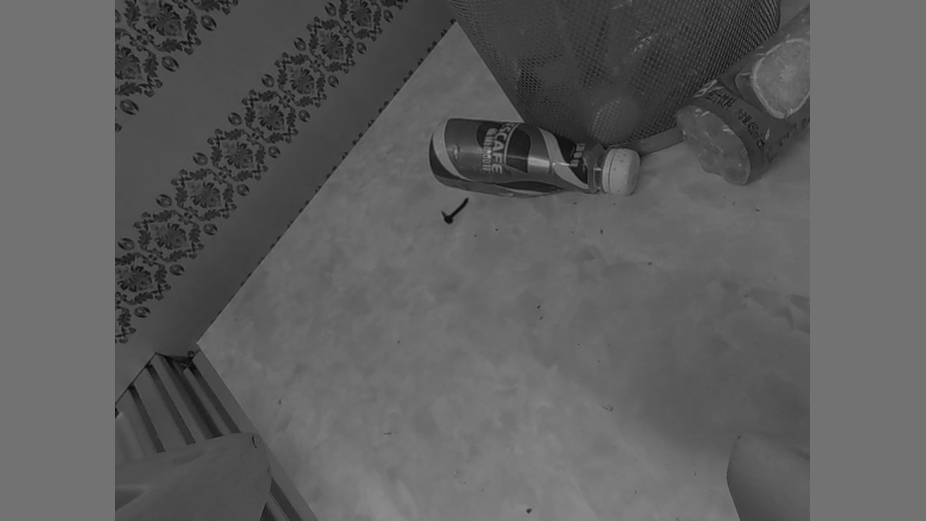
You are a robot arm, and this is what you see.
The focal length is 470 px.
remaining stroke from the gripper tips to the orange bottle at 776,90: 8 inches
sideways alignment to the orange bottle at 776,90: Right: 6 inches
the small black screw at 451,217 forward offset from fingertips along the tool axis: 13 inches
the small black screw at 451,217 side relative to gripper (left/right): Left
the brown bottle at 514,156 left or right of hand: Right
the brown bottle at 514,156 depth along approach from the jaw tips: 11 inches
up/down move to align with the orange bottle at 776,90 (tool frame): Up: 2 inches
